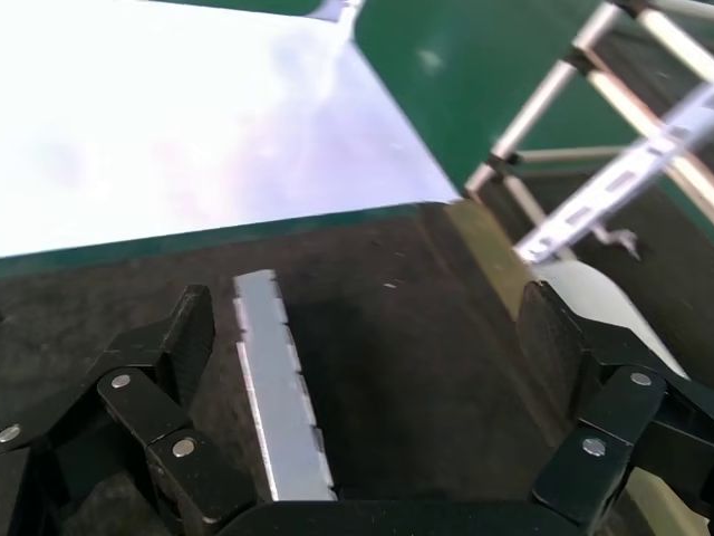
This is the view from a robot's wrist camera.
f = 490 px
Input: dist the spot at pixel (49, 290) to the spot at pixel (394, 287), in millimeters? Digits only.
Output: 191
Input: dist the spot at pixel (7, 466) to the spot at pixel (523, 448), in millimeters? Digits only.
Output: 265
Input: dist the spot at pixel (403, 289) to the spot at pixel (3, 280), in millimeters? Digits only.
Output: 216
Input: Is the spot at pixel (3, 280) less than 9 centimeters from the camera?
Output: Nope.
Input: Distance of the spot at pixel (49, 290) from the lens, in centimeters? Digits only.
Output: 22.5
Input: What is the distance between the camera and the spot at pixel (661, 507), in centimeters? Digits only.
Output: 28.9
